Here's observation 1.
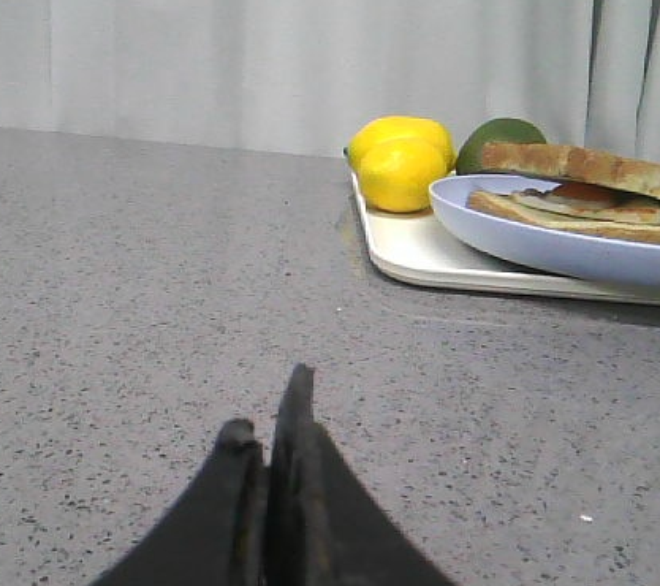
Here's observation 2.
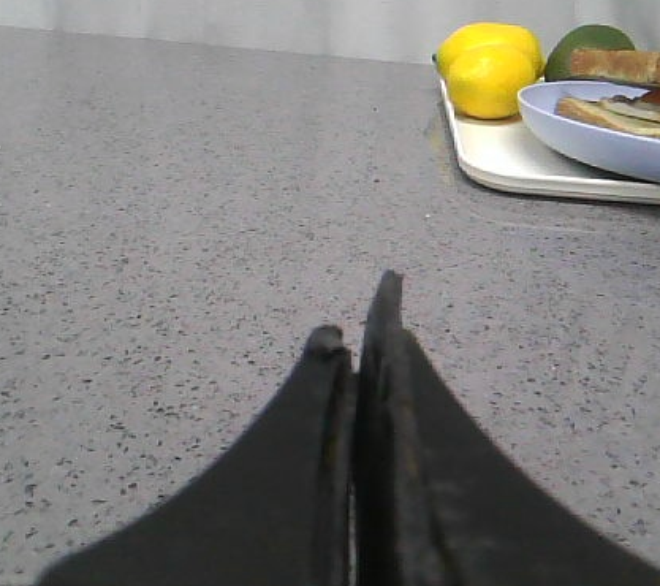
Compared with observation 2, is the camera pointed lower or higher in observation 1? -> higher
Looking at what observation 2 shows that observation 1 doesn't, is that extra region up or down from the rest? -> down
